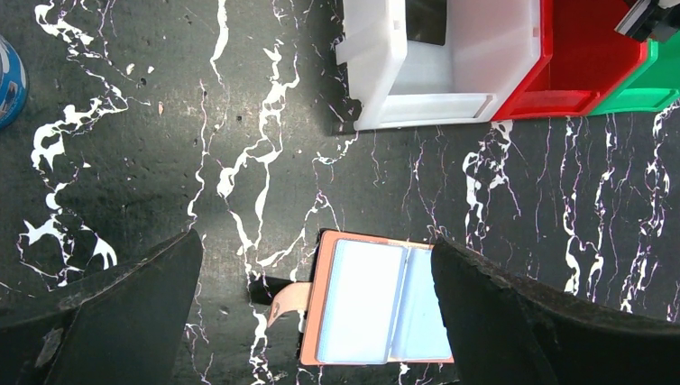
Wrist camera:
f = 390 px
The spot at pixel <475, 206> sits 36.5 cm from the camera.
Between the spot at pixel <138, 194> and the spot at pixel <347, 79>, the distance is 16.9 cm.
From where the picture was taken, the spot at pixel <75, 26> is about 22.0 cm away.
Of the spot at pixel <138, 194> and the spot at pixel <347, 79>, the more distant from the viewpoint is the spot at pixel <347, 79>.
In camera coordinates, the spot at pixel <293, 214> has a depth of 28.8 cm.
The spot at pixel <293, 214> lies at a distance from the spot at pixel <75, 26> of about 18.0 cm.
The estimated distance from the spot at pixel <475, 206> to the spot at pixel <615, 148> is 20.9 cm.
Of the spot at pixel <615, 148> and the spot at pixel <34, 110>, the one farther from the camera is the spot at pixel <615, 148>.
